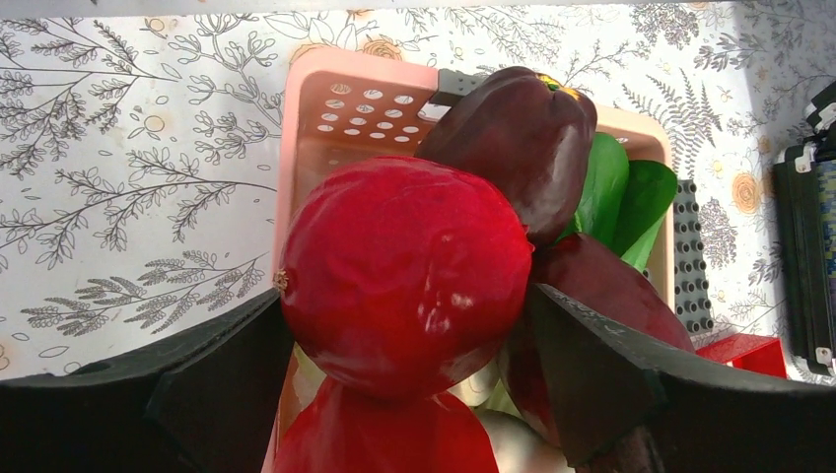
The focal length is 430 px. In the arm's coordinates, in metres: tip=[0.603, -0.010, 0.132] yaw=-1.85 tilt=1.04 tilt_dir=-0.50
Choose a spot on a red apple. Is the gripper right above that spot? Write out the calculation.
Red apple: pixel (404, 271)
Where the gripper would land: (413, 294)
Error right in the image ~ -0.019 m
Error up in the image ~ 0.005 m
Image right, in the arm's axes = (cos(yaw), sin(yaw)) = (cos(-1.85), sin(-1.85)) = (-0.276, -0.961)
Image up, in the arm's axes = (-sin(yaw), cos(yaw)) = (0.961, -0.276)
Move = error right * image right + error up * image up = -0.019 * (-0.276, -0.961) + 0.005 * (0.961, -0.276) = (0.010, 0.017) m
New position = tip + move = (0.603, -0.010) + (0.010, 0.017) = (0.613, 0.007) m
Length of the move = sqrt(0.010**2 + 0.017**2) = 0.01972 m
Lined up (within 0.02 m)? 0.01972 < 0.02, so yes
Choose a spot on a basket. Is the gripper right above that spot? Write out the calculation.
Basket: pixel (345, 89)
Where the gripper would land: (413, 294)
Error right in the image ~ -0.020 m
Error up in the image ~ 0.091 m
Image right, in the arm's axes = (cos(yaw), sin(yaw)) = (cos(-1.85), sin(-1.85)) = (-0.276, -0.961)
Image up, in the arm's axes = (-sin(yaw), cos(yaw)) = (0.961, -0.276)
Move = error right * image right + error up * image up = -0.020 * (-0.276, -0.961) + 0.091 * (0.961, -0.276) = (0.093, -0.006) m
New position = tip + move = (0.603, -0.010) + (0.093, -0.006) = (0.696, -0.016) m
Length of the move = sqrt(0.093**2 + (-0.006)**2) = 0.093 m
Lined up (within 0.02 m)? 0.093 >= 0.02, so no
